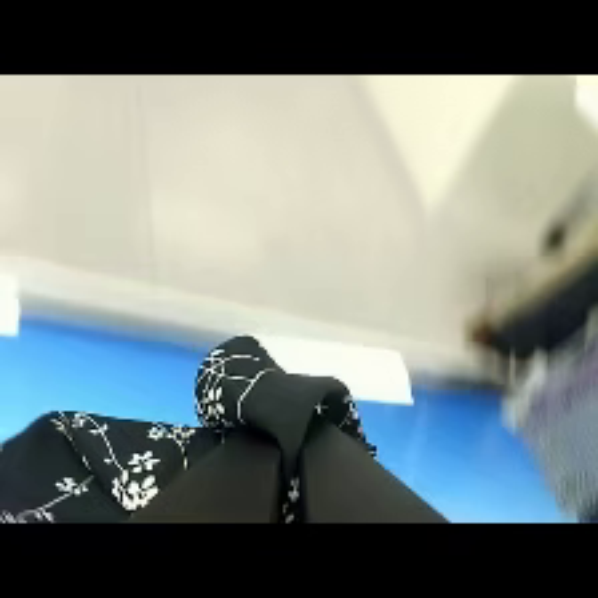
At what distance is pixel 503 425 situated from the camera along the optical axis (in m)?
1.066

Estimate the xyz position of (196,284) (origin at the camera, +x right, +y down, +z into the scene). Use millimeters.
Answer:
(-138, -44, 1072)

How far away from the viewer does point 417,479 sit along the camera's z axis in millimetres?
899

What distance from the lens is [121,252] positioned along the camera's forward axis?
1021mm

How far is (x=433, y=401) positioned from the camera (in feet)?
3.393

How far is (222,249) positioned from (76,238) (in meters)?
0.230

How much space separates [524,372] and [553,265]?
0.622 feet

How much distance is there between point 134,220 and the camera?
100.9cm

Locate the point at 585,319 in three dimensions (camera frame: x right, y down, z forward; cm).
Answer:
(44.3, 1.2, 92.5)

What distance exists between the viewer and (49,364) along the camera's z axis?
31.33 inches

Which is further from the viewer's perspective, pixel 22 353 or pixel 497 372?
pixel 497 372

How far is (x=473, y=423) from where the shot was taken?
1.037 m

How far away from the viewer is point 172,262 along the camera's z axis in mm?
1043

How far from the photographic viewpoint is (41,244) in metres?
0.991

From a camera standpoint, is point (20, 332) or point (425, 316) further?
point (425, 316)

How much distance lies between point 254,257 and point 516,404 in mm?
481

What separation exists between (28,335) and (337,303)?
0.523 m

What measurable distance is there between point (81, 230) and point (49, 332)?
0.228m

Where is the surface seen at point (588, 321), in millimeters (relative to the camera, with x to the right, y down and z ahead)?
(447, 16, 924)

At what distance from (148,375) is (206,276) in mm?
260
